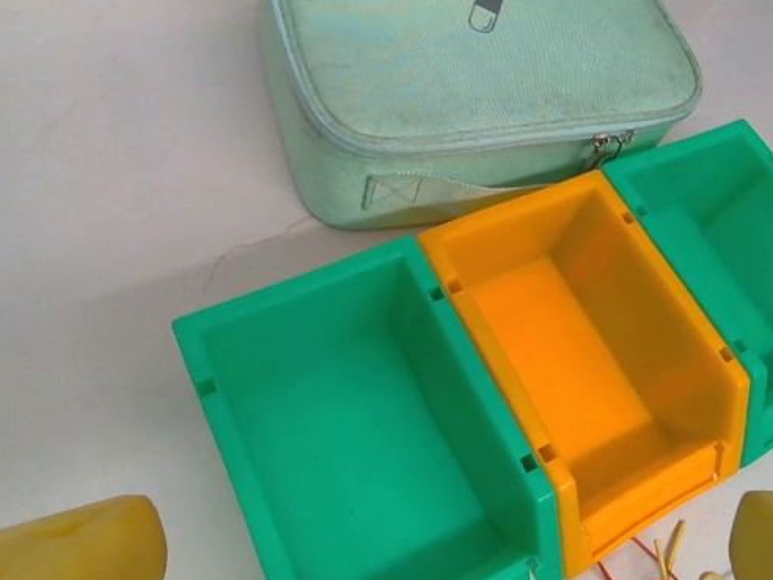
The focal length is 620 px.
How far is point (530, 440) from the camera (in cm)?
27.2
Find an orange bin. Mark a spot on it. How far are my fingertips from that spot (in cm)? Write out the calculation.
Where the fingertips would meet: at (446, 526), depth ≈ 9.4 cm
Orange bin: at (626, 390), depth ≈ 37.5 cm
Forward = object depth - fingertip depth = 37.5 - 9.4 = 28.1 cm
Right of the fingertips ≈ 11.4 cm
Down from the fingertips ≈ 2.3 cm
Straight-line distance = √(forward² + right² + down²) = √(28.1² + 11.4² + 2.3²) = 30.4 cm
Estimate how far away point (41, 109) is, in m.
0.388
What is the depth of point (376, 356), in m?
0.355
